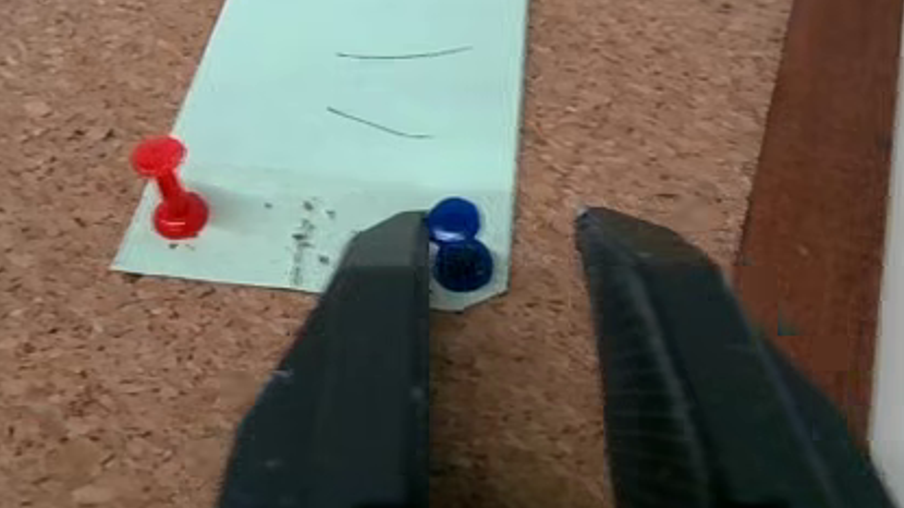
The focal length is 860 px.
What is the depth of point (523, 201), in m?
0.118
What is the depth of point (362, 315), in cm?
7.8
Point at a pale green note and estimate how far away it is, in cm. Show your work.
Pixel: (375, 86)
Opposite edges: (182, 105), (518, 133)
Apparent size = sqrt((518 - 182)^2 + (133 - 105)^2) = 337 px
Actual size: about 5.1 cm
Depth = focal length * actual size / apparent size = 860 * 5.1 / 337 = 13.0 cm
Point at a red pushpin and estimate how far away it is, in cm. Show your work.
Pixel: (170, 190)
Opposite edges: (154, 138), (189, 238)
Apparent size = sqrt((189 - 154)^2 + (238 - 138)^2) = 106 px
Actual size: about 1.4 cm
Depth = focal length * actual size / apparent size = 860 * 1.4 / 106 = 11.4 cm
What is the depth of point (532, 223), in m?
0.116
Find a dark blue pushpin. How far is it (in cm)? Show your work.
Pixel: (456, 247)
Opposite edges: (453, 200), (468, 292)
Apparent size = sqrt((468 - 453)^2 + (292 - 200)^2) = 93 px
Actual size: about 1.2 cm
Depth = focal length * actual size / apparent size = 860 * 1.2 / 93 = 11.1 cm
